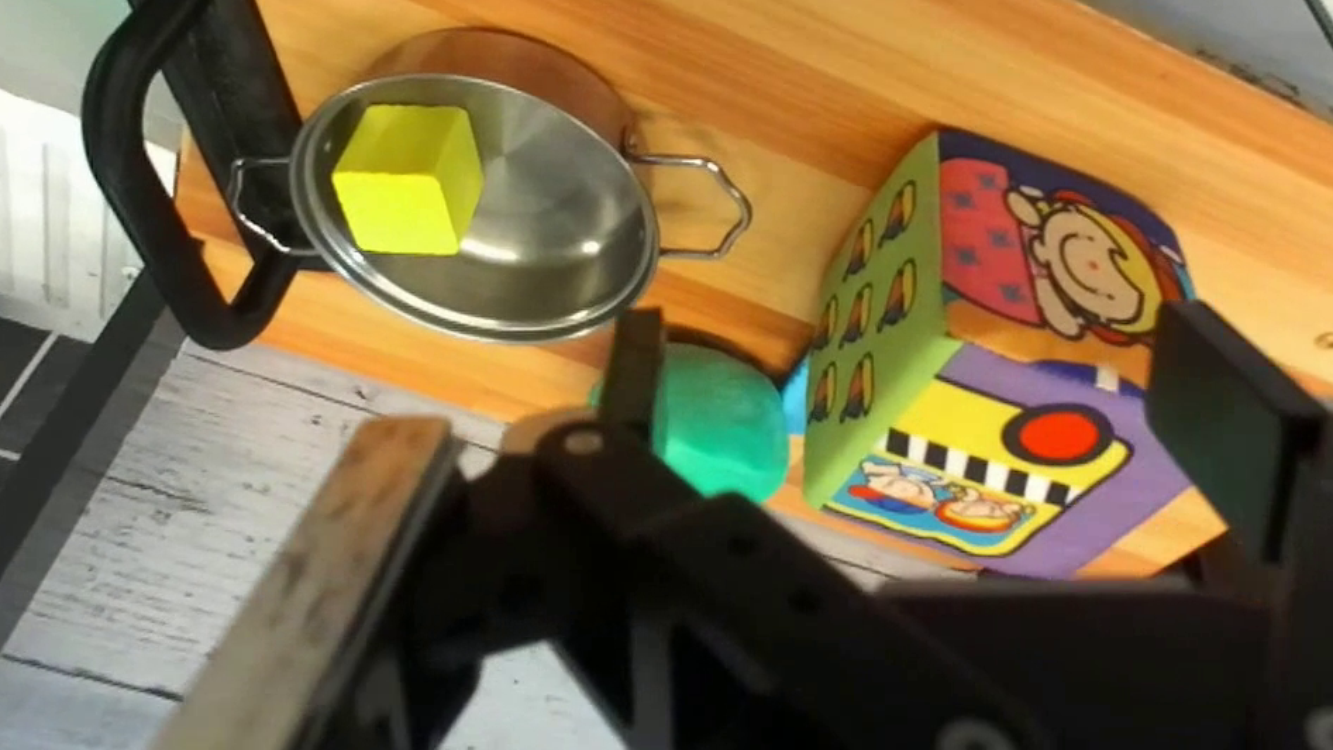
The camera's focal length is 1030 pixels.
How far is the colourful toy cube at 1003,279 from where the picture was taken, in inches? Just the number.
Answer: 9.4
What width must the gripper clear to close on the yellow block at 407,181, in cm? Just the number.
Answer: 3.9
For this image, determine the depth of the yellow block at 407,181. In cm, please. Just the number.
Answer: 26.8
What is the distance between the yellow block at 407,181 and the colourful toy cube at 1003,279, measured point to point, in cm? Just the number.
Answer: 15.2
